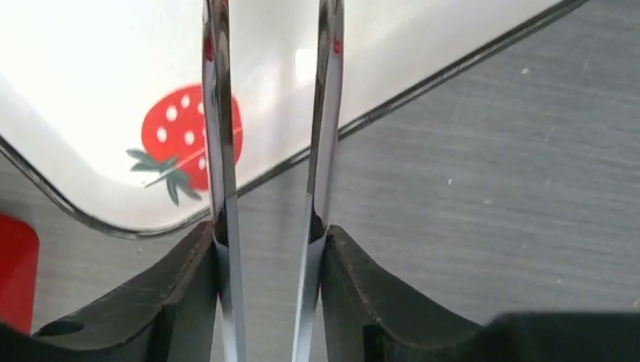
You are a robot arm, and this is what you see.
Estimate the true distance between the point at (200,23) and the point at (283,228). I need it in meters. 0.109 m or so.
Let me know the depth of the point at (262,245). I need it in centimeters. Estimated at 26.3 cm.
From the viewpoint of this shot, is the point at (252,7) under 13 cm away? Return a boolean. false
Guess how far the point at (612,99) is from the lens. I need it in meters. Depth: 0.214 m.
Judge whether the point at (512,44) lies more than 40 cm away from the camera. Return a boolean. false
